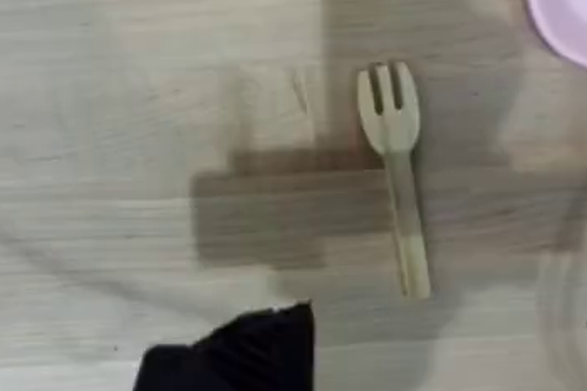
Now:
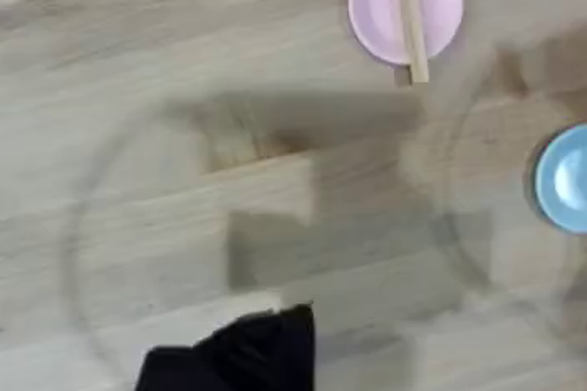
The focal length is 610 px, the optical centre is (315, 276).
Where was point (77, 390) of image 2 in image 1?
out of view
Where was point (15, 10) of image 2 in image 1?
out of view
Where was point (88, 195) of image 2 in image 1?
[36, 176]
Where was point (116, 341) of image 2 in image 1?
[61, 385]
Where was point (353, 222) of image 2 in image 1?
[435, 280]
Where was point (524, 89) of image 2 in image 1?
out of view
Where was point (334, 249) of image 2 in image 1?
[398, 312]
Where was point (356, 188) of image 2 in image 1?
[453, 235]
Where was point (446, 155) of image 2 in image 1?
out of view
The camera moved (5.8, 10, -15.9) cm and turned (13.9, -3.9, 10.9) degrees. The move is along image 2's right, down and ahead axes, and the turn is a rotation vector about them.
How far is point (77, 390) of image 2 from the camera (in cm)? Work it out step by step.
In image 1: out of view, so can't triangulate
Depth ≈ 45.0 cm
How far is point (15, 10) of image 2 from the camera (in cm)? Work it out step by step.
In image 1: out of view, so can't triangulate
Depth ≈ 40.5 cm
